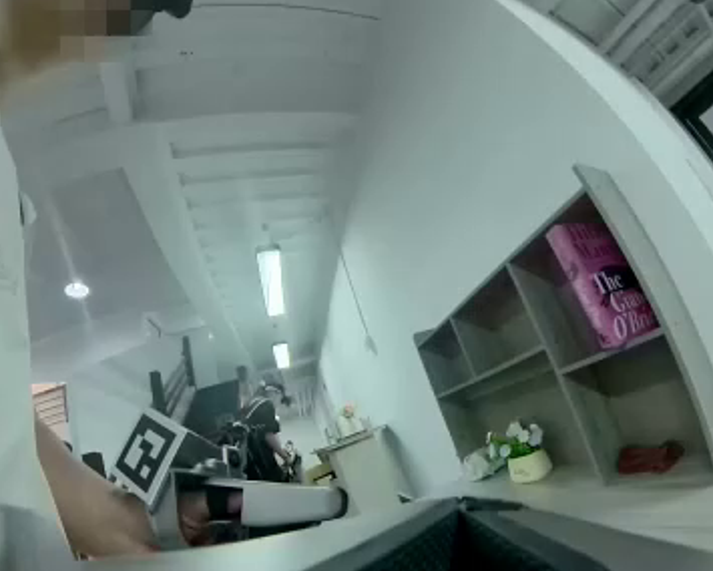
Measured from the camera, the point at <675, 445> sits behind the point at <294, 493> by 4 inches.
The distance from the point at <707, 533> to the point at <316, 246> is 115 inches.
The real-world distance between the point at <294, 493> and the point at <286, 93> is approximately 75 inches.
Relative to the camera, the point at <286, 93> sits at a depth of 65 inches.
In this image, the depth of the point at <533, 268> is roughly 26 inches.
